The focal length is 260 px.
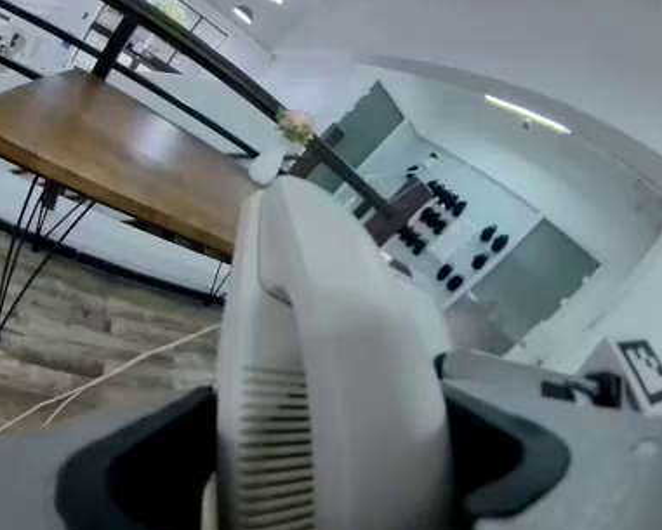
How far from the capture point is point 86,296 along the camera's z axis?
0.817 metres

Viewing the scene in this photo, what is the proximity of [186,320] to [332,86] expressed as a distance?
3.886m

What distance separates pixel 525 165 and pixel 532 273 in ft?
4.778

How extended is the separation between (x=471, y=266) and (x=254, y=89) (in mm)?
3366

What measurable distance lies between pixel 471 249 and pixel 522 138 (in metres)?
1.758

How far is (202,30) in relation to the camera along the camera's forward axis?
4219mm

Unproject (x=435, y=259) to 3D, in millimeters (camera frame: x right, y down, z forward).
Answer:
(1520, -74, 3709)

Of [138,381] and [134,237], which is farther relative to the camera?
[134,237]

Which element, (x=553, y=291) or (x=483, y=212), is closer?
(x=553, y=291)

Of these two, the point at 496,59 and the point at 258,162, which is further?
the point at 496,59

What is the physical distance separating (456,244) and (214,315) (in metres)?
3.333

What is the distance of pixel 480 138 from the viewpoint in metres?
3.505

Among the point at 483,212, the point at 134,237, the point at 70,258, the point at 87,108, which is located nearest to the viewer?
the point at 87,108

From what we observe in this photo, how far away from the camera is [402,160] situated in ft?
15.151

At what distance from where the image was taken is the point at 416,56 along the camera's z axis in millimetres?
2072

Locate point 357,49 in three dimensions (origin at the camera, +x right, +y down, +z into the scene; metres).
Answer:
(0.373, -2.765, 2.798)

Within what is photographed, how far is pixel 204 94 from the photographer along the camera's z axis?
200.5cm

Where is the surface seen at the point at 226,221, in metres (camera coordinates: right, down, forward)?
(-0.251, -0.106, 0.599)

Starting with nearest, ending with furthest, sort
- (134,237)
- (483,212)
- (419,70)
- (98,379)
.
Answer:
(98,379) < (134,237) < (419,70) < (483,212)

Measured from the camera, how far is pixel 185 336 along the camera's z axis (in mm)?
1101

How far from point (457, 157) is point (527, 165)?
1.076 metres

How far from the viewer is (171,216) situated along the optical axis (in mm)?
444

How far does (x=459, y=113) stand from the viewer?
3.745 metres
